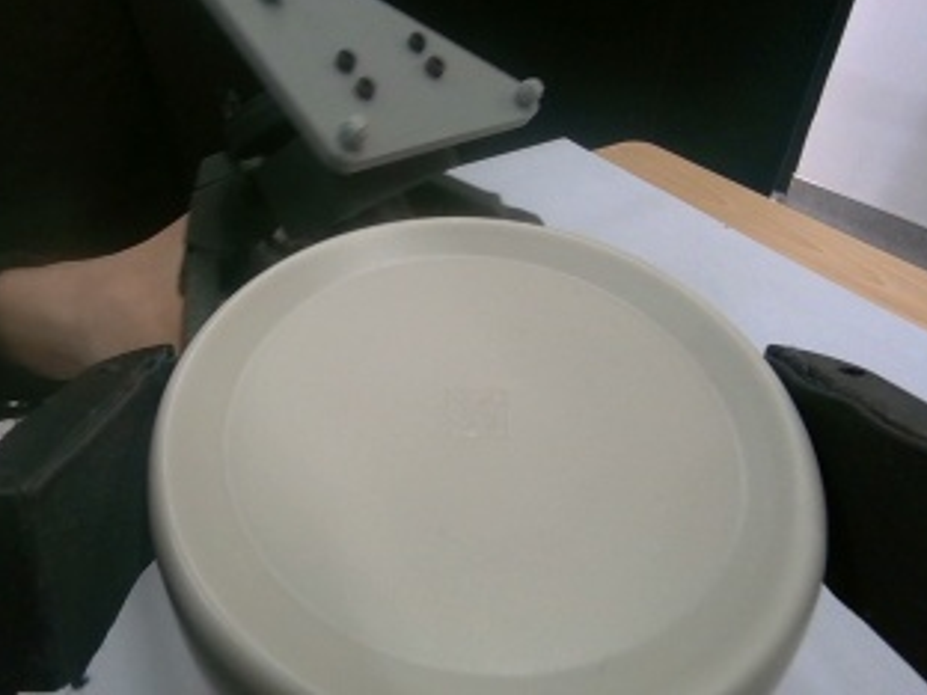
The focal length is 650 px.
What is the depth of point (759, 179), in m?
1.445
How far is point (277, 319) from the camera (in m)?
0.085
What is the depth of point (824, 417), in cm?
7.8
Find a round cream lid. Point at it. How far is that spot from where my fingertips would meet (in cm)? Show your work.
Where the fingertips would meet: pixel (457, 375), depth ≈ 11.2 cm
Round cream lid: pixel (485, 458), depth ≈ 7.2 cm
Forward = object depth − fingertip depth = 7.2 − 11.2 = -4.0 cm
Right of the fingertips ≈ 0.0 cm
Down from the fingertips ≈ 0.7 cm
Straight-line distance = √(forward² + right² + down²) = √((-4.0)² + 0.0² + 0.7²) = 4.1 cm
